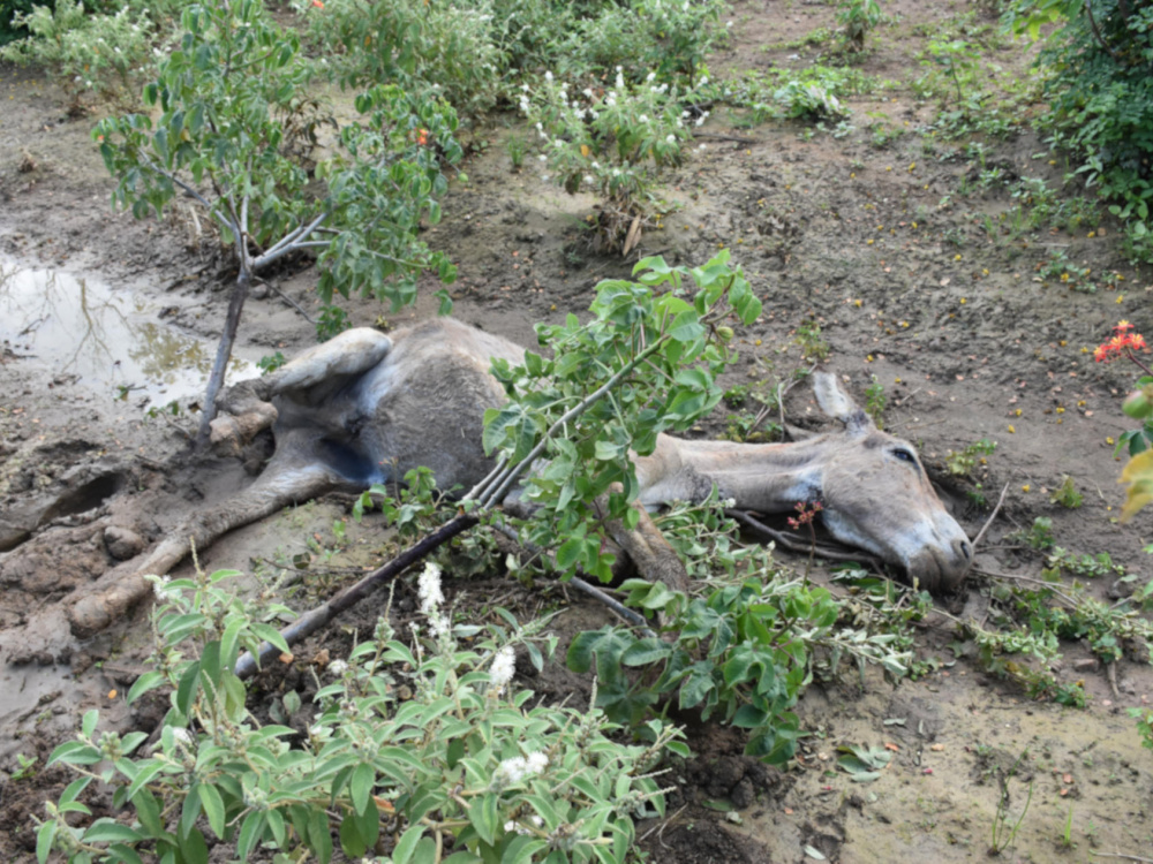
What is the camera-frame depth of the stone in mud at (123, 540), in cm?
418.8
